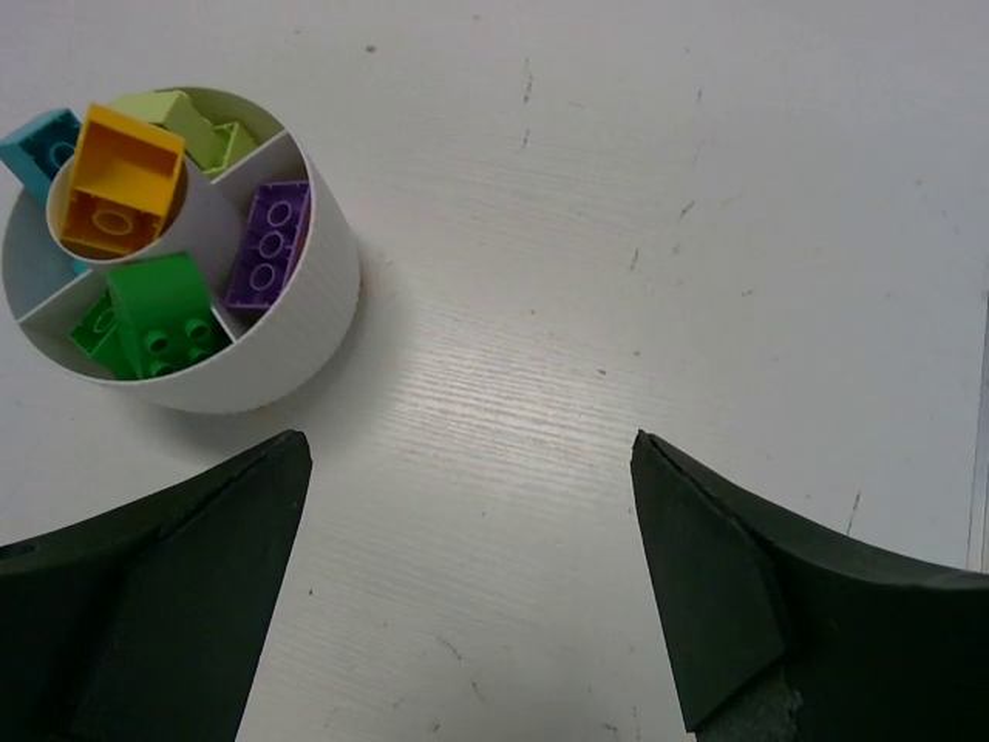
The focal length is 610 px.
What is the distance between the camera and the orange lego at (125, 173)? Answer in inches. 8.7 inches
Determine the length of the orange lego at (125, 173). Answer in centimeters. 5.3 centimeters
